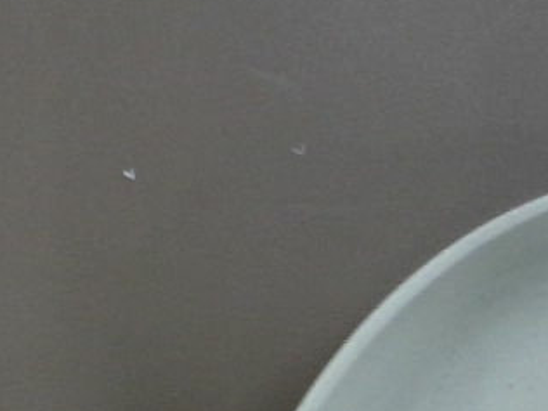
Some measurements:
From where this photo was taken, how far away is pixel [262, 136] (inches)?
6.7 inches
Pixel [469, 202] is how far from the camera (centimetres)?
18.0 centimetres
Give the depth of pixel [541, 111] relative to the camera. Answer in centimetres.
18.9 centimetres
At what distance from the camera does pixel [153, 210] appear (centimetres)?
16.2 centimetres
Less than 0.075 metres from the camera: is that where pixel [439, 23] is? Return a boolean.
false
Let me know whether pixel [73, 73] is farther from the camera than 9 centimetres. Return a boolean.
true
